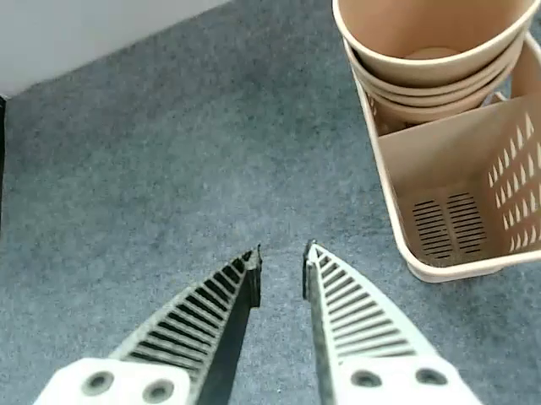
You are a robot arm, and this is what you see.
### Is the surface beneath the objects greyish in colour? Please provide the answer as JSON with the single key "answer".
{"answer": "yes"}

### Would you say the basket near [448, 161] sits under 5 inches away from the camera? Write 1 for yes and 0 for no.
0

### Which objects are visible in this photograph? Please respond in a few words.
Stacked beige cups, a plastic basket, gripper fingers

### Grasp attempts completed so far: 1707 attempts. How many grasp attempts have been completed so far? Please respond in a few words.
1707 attempts

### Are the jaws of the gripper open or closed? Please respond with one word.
Open

